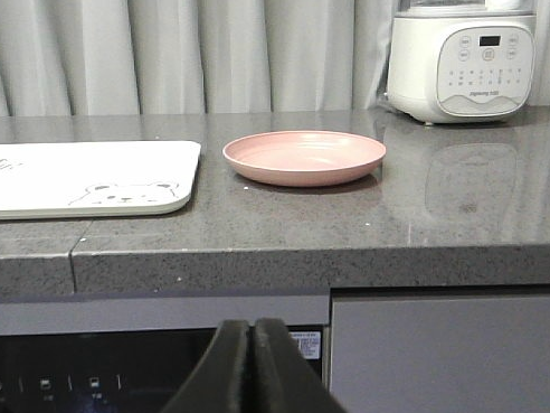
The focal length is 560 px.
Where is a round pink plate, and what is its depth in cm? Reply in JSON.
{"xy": [278, 158], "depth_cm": 74.0}
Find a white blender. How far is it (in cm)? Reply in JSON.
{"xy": [462, 31], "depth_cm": 82.3}
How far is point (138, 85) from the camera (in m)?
1.10
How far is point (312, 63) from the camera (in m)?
1.06
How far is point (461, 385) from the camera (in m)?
0.55
